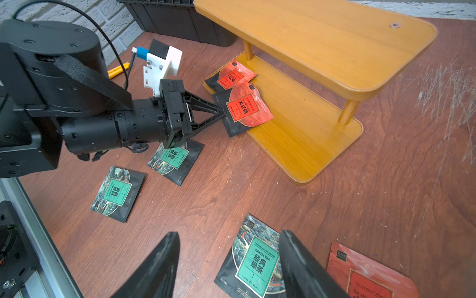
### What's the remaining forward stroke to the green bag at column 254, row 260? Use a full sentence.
The forward distance from the fingertips along the approach axis to the green bag at column 254, row 260 is 69 mm.

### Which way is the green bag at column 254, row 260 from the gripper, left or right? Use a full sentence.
Horizontally, the green bag at column 254, row 260 is offset from the gripper to the right.

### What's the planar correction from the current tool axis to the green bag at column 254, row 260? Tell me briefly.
It's 30 mm right and 130 mm down.

